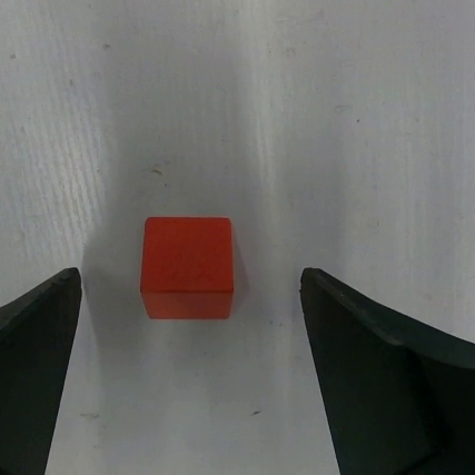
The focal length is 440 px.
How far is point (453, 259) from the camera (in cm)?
15.4
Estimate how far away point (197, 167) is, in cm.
14.9
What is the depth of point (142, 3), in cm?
13.8
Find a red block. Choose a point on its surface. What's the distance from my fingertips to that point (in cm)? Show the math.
Where the fingertips would meet: at (193, 267), depth ≈ 14.9 cm
Red block: at (187, 251), depth ≈ 14.4 cm
Ahead = object depth - fingertip depth = 14.4 - 14.9 = -0.5 cm
Right of the fingertips ≈ -0.2 cm
Down from the fingertips ≈ -0.6 cm
Total distance = √(ahead² + right² + down²) = √((-0.5)² + (-0.2)² + (-0.6)²) = 0.8 cm
